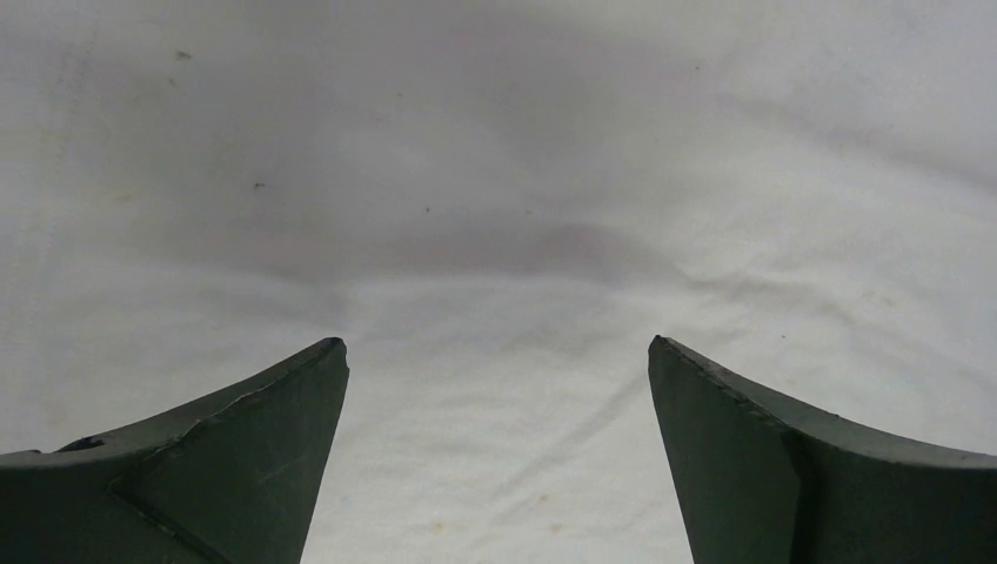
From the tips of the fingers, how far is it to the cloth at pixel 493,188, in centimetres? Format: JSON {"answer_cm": 4.7}
